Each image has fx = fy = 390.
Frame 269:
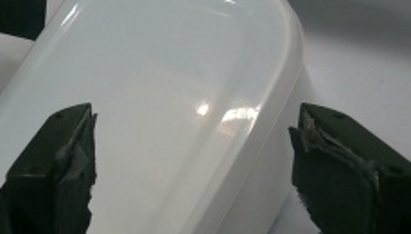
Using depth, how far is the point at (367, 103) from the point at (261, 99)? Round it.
Straight line: 7 centimeters.

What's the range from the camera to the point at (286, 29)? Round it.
11 centimeters, roughly.

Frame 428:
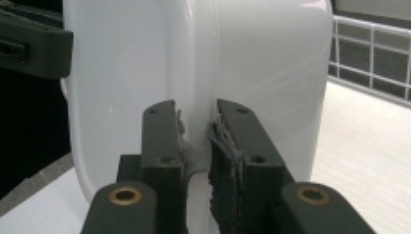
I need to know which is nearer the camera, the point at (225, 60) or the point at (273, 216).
The point at (273, 216), I think.

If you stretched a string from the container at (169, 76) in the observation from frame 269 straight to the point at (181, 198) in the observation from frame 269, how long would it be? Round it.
approx 4 centimeters

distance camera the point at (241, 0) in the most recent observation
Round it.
About 14 centimeters.

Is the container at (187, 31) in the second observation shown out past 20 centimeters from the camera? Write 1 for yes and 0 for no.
0

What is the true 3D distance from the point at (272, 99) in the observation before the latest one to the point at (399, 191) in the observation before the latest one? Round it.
Close to 4 centimeters.

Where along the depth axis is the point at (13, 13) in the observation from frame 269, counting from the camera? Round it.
Roughly 20 centimeters.

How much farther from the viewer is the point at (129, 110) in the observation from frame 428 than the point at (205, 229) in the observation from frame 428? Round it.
Depth difference is 4 centimeters.

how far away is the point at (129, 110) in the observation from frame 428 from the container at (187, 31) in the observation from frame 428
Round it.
Looks like 6 centimeters.

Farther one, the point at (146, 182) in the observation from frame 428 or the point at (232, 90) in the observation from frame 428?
The point at (232, 90) in the observation from frame 428 is farther.

